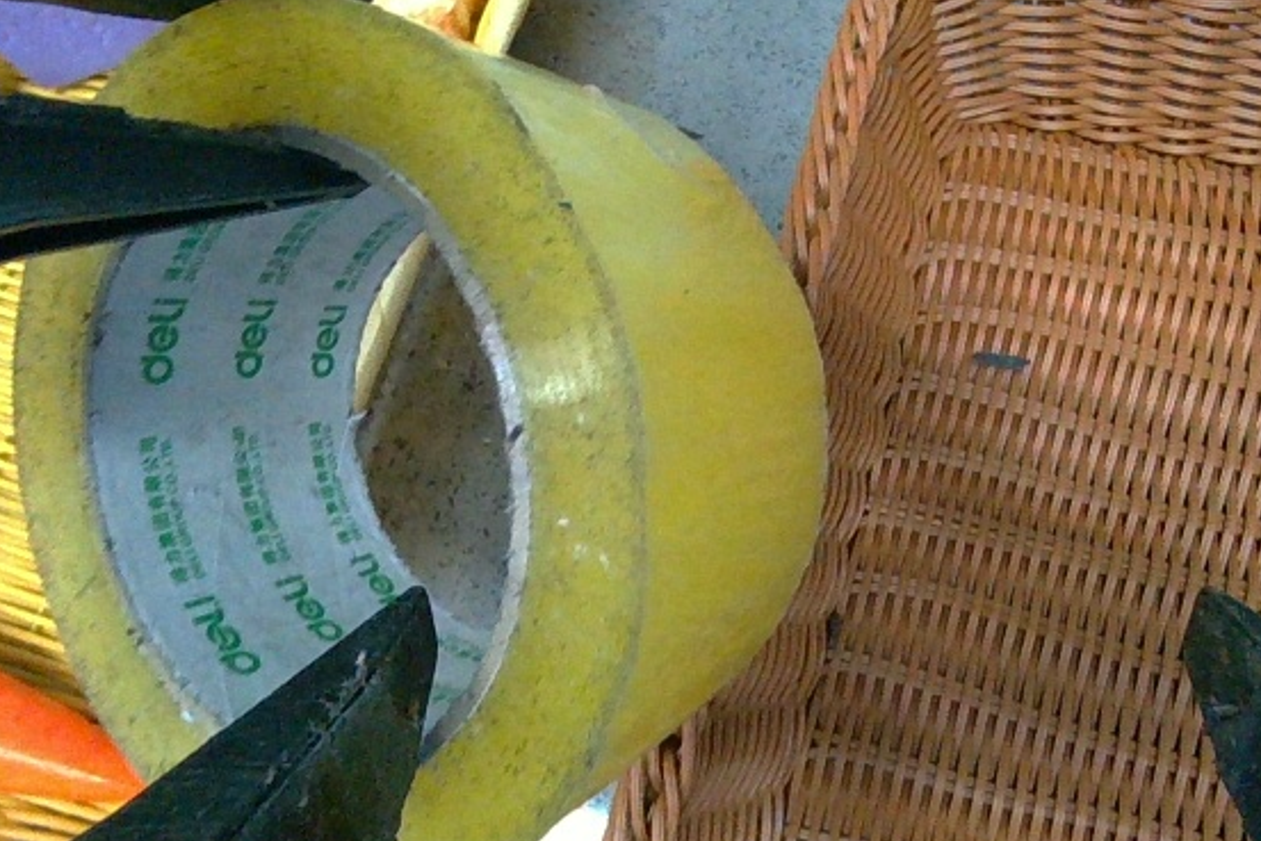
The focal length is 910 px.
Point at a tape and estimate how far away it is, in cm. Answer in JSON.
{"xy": [605, 516], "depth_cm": 9.1}
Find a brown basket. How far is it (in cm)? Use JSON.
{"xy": [1132, 158], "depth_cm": 28.7}
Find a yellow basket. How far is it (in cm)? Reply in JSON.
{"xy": [21, 630], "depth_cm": 27.8}
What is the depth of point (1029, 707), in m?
0.242
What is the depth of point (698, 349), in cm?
10.0
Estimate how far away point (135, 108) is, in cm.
11.4
